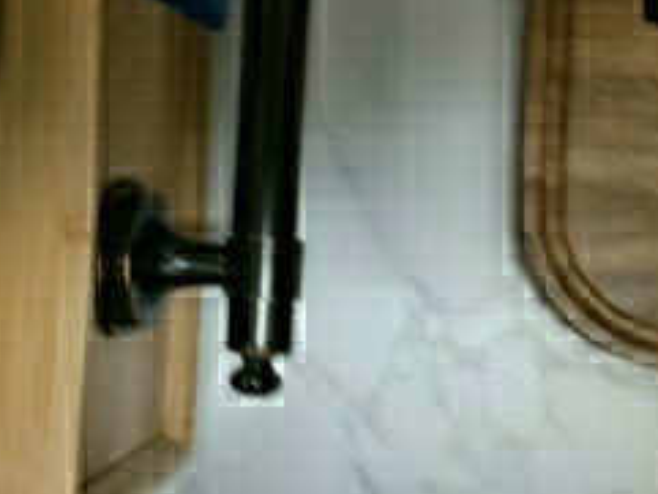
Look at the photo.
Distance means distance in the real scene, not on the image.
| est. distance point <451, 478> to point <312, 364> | 7.1 cm. |
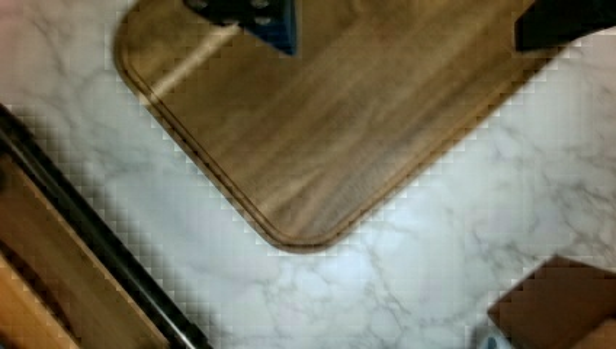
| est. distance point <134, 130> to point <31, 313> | 19.5 cm. |
